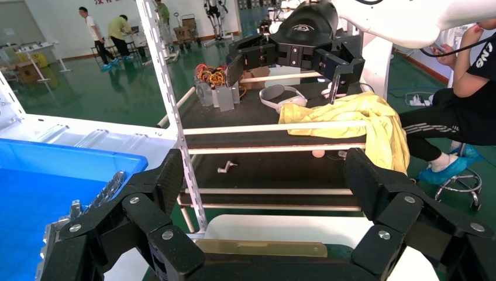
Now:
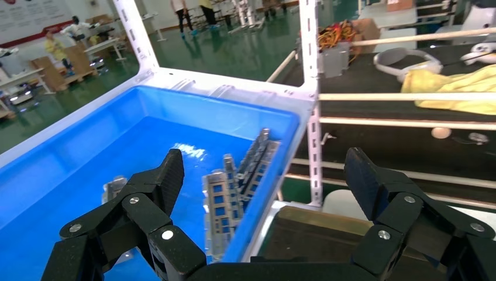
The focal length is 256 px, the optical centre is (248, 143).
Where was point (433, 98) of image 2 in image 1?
[296, 127]
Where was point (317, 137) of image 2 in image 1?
[190, 171]
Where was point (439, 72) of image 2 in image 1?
[305, 105]
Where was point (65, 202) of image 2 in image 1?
out of view
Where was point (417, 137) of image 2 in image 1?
[302, 158]
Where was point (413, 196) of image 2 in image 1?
on the gripper
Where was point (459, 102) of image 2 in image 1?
[314, 129]
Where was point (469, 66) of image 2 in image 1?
[326, 99]
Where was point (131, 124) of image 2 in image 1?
out of view
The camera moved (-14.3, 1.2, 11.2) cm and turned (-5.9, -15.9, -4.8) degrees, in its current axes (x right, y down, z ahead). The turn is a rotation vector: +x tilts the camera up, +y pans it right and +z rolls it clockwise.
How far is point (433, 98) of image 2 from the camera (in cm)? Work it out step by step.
In image 1: (296, 127)
Lens distortion: small
Corrected for the turn = (296, 127) rotated by (5.9, 15.9, 4.8) degrees = (379, 105)
Disparity in x = 379 − 433 = -54 px
Pixels from centre = 379 − 248 = 131 px
Depth = (focal length × move right − pixels from centre × move ahead) ÷ disparity = (256 × (-14.3) − 131 × 11.2) ÷ (-54) = (-3660.8 − 1467.2) ÷ (-54) = -5128 ÷ (-54) = 95.0 cm
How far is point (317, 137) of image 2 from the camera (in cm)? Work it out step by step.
In image 1: (190, 171)
Lens distortion: small
Corrected for the turn = (190, 171) rotated by (5.9, 15.9, 4.8) degrees = (261, 142)
Disparity in x = 261 − 317 = -56 px
Pixels from centre = 261 − 248 = 13 px
Depth = (focal length × move right − pixels from centre × move ahead) ÷ disparity = (256 × (-14.3) − 13 × 11.2) ÷ (-56) = (-3660.8 − 145.6) ÷ (-56) = -3806.4 ÷ (-56) = 68.0 cm
